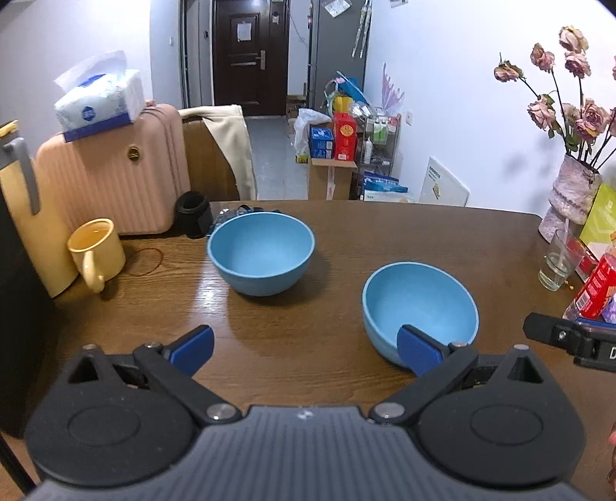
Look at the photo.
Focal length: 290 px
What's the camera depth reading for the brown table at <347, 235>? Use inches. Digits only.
21.5

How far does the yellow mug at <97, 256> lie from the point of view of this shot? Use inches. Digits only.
15.1

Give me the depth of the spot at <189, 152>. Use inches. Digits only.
26.7

